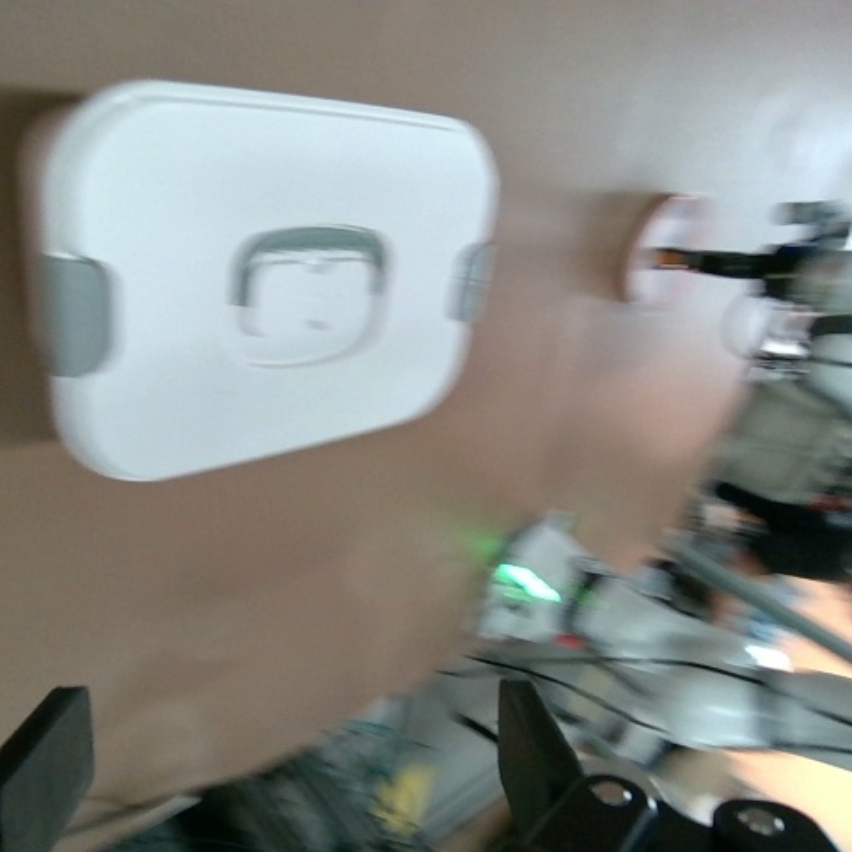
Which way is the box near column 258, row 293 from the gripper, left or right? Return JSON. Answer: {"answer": "left"}
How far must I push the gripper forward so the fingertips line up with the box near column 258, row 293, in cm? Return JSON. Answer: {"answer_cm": 27.9}
